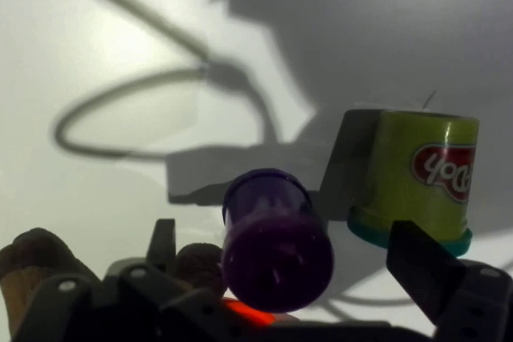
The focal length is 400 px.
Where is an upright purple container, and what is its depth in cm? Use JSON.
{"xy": [277, 268], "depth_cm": 16.4}
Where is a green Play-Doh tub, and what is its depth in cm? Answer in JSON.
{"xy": [421, 171], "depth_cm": 16.2}
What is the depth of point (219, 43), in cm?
18.4
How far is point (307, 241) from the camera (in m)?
0.159
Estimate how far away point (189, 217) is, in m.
0.223
